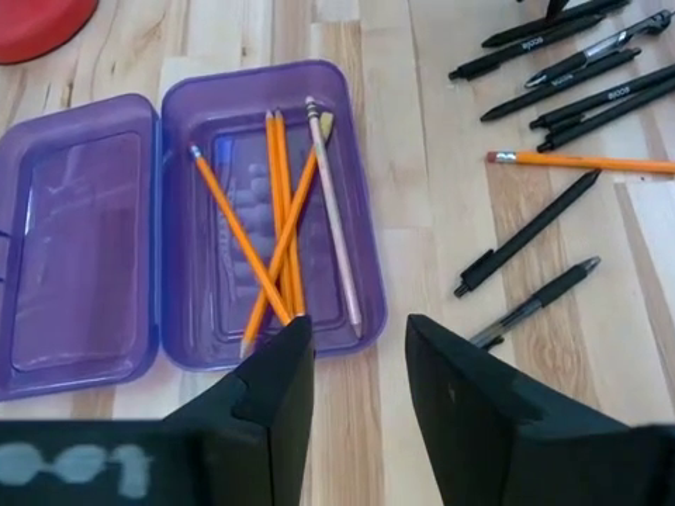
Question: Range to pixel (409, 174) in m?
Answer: 0.346 m

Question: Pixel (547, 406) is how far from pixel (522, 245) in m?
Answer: 0.273 m

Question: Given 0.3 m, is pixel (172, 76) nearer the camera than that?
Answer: nope

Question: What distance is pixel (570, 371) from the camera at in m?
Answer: 0.291 m

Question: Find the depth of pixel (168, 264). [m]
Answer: 0.305 m

